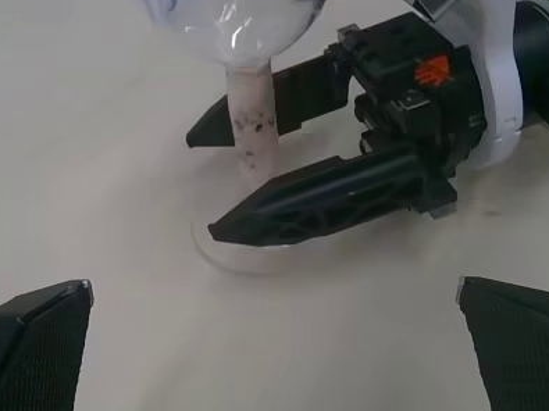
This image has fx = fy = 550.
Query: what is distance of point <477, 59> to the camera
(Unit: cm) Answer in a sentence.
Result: Point <477, 59> lies at roughly 19.1 cm from the camera.
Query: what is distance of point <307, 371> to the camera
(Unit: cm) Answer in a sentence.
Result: Point <307, 371> lies at roughly 19.2 cm from the camera.
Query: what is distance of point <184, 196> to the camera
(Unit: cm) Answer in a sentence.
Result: Point <184, 196> lies at roughly 26.5 cm from the camera.
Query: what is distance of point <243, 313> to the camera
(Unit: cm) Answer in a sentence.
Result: Point <243, 313> lies at roughly 21.3 cm from the camera.
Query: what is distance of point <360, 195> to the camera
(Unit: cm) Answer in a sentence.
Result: Point <360, 195> lies at roughly 19.1 cm from the camera.
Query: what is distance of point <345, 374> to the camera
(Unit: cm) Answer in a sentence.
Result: Point <345, 374> lies at roughly 18.9 cm from the camera.
